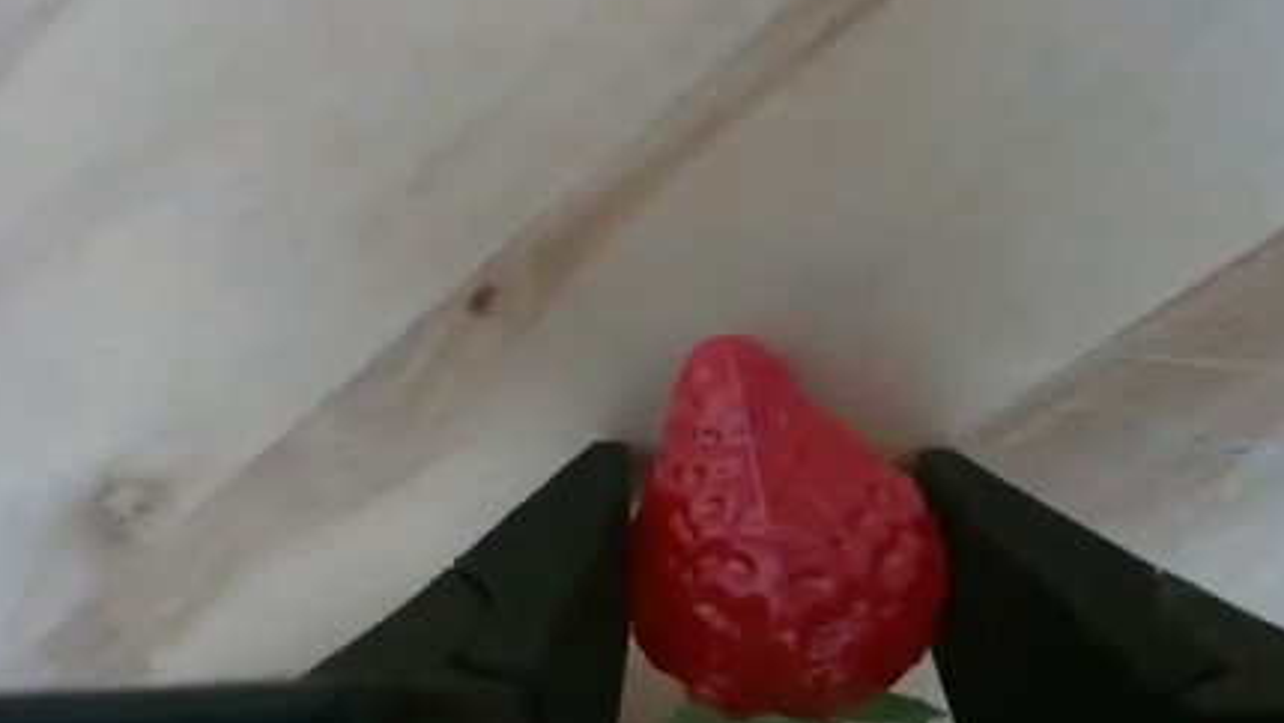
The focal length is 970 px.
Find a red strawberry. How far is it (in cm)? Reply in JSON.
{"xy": [789, 551], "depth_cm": 8.0}
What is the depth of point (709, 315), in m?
0.099
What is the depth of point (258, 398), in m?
0.109
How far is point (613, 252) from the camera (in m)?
0.097
